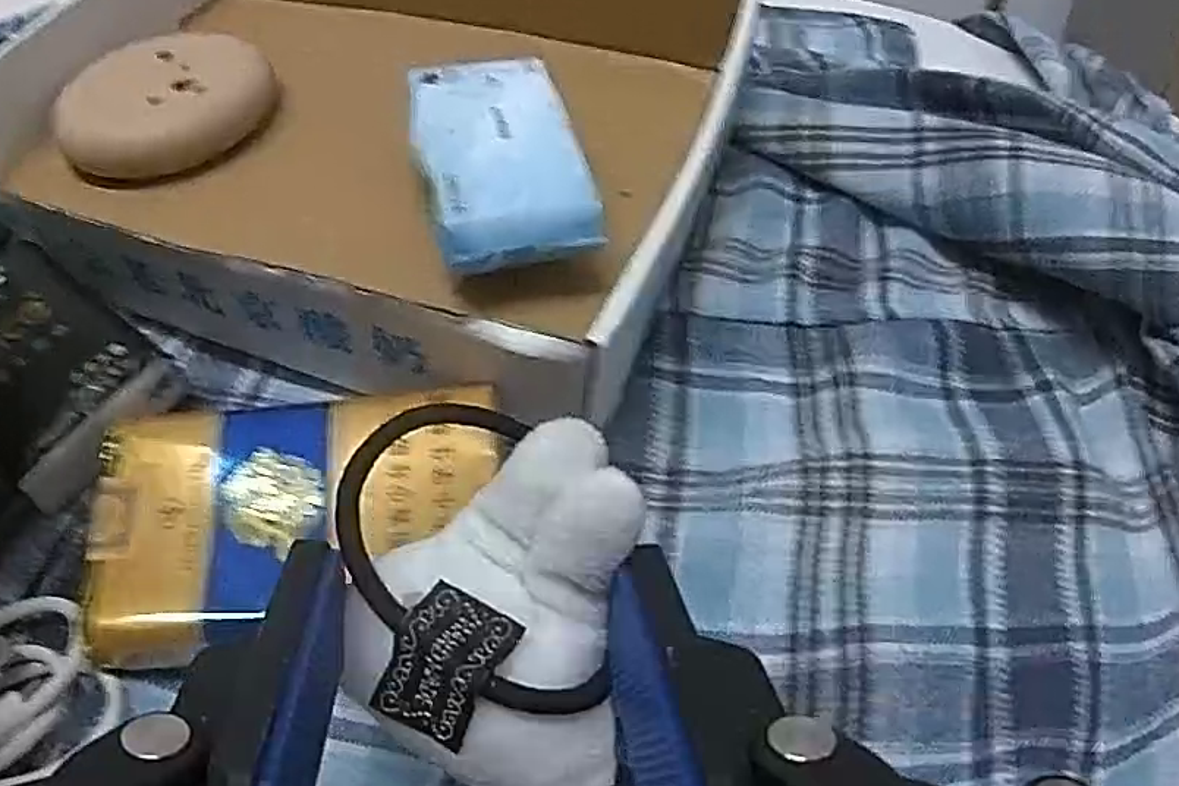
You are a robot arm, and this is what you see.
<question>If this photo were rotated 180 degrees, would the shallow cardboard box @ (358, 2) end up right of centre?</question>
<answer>yes</answer>
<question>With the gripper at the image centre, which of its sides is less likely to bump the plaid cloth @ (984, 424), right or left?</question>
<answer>left</answer>
